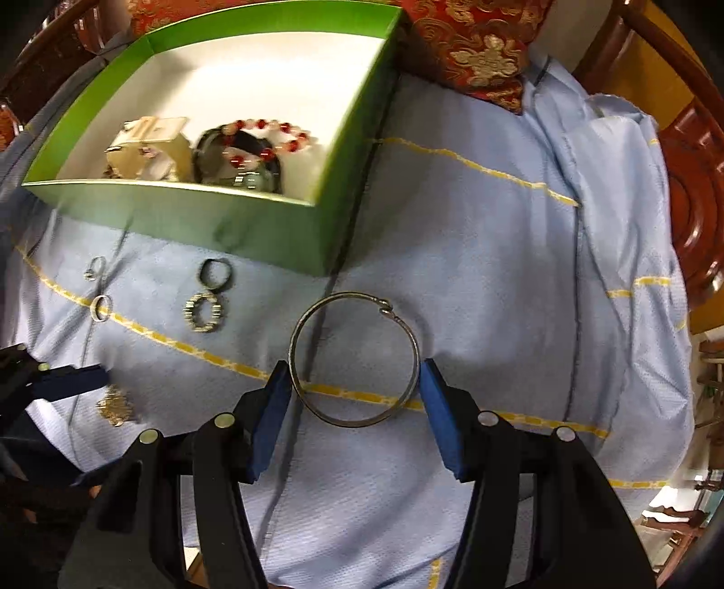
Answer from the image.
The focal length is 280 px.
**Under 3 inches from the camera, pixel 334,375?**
No

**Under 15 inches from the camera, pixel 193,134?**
Yes

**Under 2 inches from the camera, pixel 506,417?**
No

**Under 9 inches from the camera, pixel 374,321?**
Yes

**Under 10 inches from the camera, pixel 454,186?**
Yes

